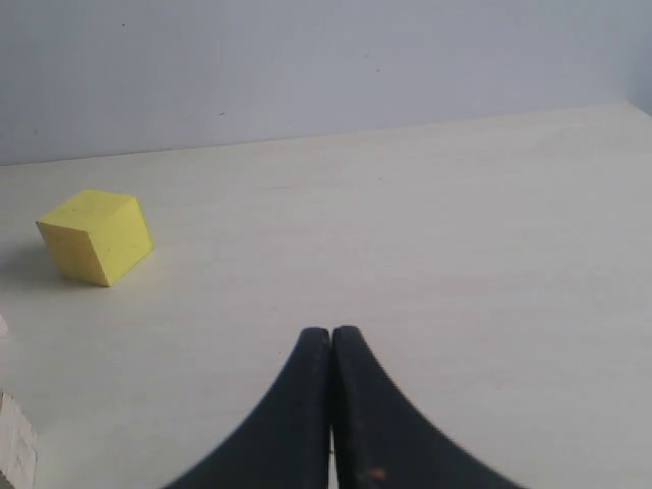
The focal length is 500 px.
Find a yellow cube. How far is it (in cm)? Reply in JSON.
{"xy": [96, 234], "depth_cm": 42.2}
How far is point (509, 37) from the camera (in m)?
0.629
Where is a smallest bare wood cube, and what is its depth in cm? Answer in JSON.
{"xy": [16, 433], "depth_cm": 29.4}
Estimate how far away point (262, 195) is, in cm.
56.5
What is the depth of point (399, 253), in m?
0.455
